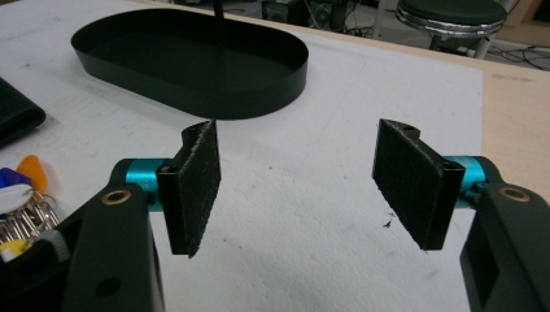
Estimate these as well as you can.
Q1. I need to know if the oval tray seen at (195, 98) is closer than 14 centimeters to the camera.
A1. No.

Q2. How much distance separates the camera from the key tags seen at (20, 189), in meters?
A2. About 0.18 meters.

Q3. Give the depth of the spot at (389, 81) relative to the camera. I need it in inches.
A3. About 12 inches.

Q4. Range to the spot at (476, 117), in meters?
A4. About 0.26 meters.

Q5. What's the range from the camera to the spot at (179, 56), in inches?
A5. About 14 inches.

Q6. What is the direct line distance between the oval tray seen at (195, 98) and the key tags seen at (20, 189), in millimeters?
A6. About 137 millimeters.

